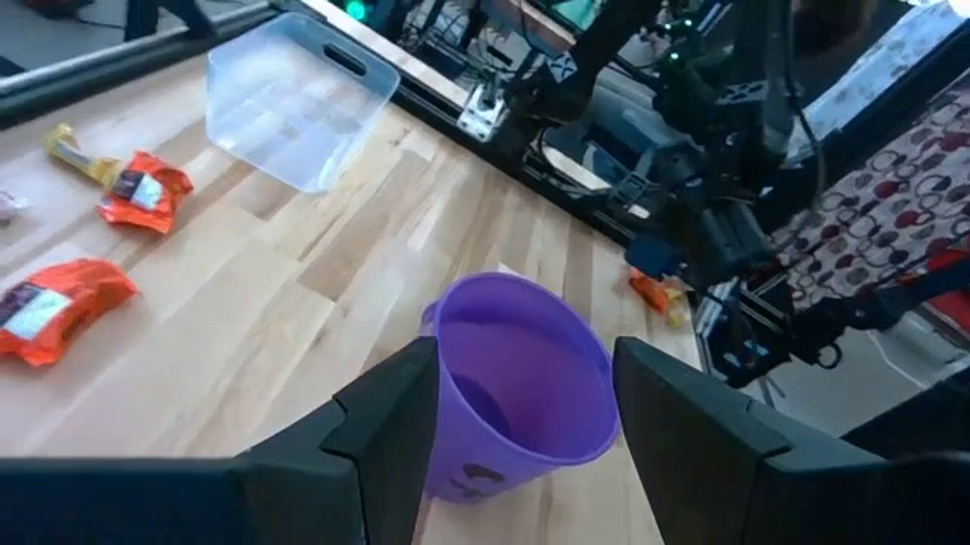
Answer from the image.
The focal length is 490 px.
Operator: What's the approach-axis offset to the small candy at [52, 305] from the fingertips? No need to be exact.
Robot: About 16 cm
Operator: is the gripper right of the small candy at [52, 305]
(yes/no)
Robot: Yes
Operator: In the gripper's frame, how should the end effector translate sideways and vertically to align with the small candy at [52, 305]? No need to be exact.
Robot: Left: 26 cm, down: 6 cm
